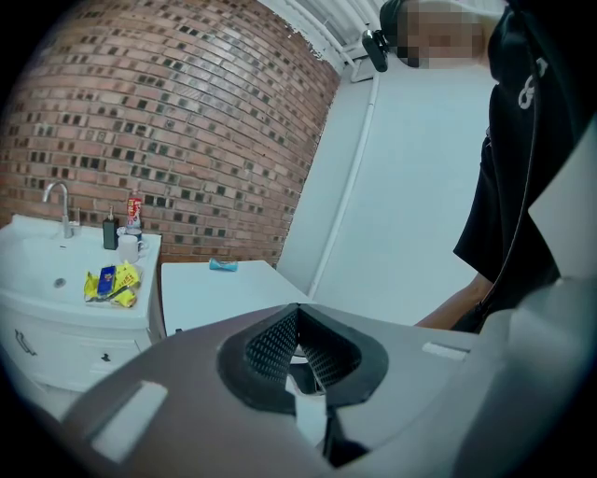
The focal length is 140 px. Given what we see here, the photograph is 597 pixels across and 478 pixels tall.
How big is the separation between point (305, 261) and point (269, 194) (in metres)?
0.53

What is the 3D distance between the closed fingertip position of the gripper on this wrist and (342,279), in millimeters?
752

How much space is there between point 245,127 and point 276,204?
52.9 centimetres

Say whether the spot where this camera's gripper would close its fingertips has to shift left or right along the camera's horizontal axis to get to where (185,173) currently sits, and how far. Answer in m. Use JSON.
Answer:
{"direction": "left", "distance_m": 0.565}

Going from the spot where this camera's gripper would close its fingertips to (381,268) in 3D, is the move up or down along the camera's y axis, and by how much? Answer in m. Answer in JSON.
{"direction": "down", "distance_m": 0.110}

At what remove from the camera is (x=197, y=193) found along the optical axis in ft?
2.04

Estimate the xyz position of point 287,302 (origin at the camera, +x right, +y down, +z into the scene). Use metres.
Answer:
(-0.052, 0.303, 0.604)

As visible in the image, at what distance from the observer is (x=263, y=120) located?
2.257ft

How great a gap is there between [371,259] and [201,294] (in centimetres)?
79.4

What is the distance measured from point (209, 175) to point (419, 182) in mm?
1064

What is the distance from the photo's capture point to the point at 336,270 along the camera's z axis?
828mm

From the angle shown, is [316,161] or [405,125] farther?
[316,161]

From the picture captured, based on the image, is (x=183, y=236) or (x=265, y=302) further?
(x=183, y=236)

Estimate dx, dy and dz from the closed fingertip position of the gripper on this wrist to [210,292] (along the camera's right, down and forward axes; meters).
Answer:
(-0.356, 0.168, 0.369)

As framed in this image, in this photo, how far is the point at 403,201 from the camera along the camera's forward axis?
604 mm

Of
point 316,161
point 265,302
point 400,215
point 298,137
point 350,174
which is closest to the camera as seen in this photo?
point 265,302

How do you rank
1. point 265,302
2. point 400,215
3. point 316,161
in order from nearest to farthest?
point 265,302 < point 400,215 < point 316,161

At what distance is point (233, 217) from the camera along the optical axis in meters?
0.81

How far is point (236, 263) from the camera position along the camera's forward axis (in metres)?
0.68

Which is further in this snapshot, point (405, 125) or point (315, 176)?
point (315, 176)

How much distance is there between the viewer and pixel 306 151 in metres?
0.97

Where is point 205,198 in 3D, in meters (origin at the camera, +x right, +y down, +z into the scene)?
(-0.499, -0.202, 0.660)

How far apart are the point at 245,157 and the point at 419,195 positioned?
939mm

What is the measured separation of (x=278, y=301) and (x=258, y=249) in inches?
20.14

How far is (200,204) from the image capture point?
65.2 cm

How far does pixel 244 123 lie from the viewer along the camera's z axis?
63.3cm

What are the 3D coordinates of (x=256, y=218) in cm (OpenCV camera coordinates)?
(-28.9, -11.6, 91.7)
